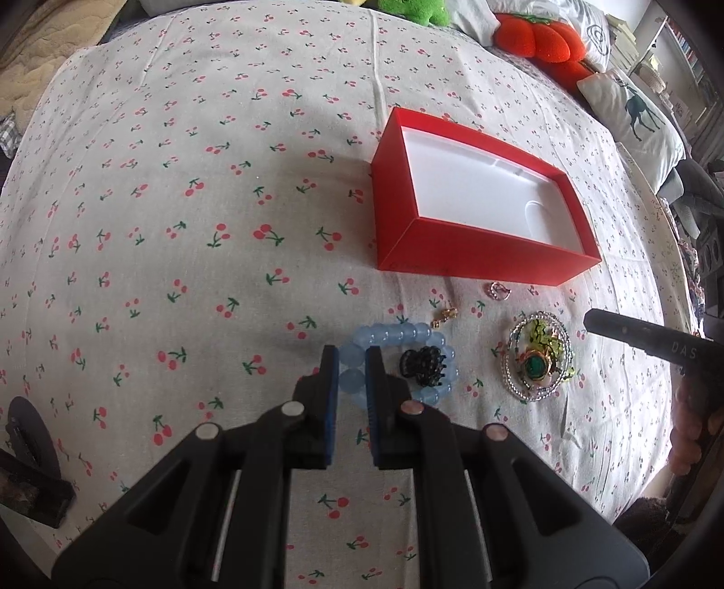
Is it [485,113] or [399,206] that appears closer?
[399,206]

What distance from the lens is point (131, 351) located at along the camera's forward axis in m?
0.12

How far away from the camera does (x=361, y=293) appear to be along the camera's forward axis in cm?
15.8

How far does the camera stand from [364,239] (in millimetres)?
172

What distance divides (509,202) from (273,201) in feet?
0.54

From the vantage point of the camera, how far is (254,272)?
0.479 feet

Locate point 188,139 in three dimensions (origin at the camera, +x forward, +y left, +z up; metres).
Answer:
(0.173, 0.129, 0.117)

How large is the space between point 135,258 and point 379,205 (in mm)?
158

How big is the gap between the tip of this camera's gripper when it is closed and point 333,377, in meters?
0.03

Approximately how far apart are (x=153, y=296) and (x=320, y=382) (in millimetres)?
111

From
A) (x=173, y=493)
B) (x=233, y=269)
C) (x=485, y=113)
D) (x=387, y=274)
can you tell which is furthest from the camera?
(x=485, y=113)

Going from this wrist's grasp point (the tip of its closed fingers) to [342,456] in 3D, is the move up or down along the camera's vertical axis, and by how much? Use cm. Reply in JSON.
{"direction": "down", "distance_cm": 5.2}

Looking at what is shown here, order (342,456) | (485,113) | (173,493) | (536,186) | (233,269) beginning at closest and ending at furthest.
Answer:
(173,493) → (342,456) → (233,269) → (536,186) → (485,113)

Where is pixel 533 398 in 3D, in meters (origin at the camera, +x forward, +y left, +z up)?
(0.158, -0.134, -0.082)

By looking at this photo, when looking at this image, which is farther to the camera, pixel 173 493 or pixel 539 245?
pixel 539 245

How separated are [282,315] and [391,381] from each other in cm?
7.2

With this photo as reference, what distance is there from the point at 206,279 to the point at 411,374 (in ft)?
0.40

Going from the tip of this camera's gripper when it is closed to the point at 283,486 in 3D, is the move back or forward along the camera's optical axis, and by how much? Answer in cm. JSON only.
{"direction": "back", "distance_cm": 7.9}

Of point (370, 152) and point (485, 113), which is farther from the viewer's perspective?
point (485, 113)

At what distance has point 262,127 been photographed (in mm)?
189

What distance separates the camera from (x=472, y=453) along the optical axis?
0.07 meters

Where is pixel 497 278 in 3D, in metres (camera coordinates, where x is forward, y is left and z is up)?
(0.185, -0.109, 0.005)

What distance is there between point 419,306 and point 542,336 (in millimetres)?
112

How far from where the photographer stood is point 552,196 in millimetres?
190

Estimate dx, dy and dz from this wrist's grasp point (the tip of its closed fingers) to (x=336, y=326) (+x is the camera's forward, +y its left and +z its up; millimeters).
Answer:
(17, 7, 13)

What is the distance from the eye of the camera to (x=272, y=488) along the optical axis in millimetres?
48

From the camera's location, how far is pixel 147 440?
0.10m
